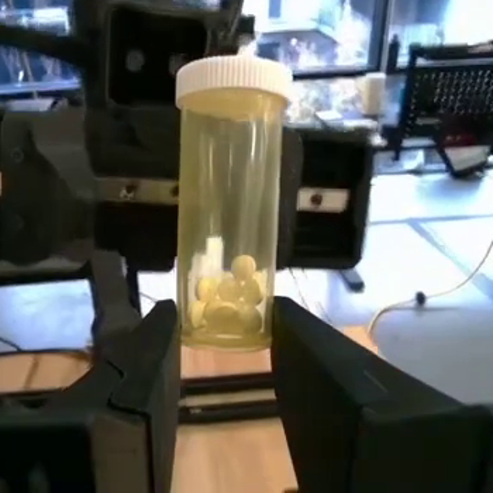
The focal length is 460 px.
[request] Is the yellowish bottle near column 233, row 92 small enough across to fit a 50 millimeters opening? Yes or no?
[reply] yes
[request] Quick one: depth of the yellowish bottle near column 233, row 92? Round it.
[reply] about 10 centimeters
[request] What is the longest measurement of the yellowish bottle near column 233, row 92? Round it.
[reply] about 6 centimeters
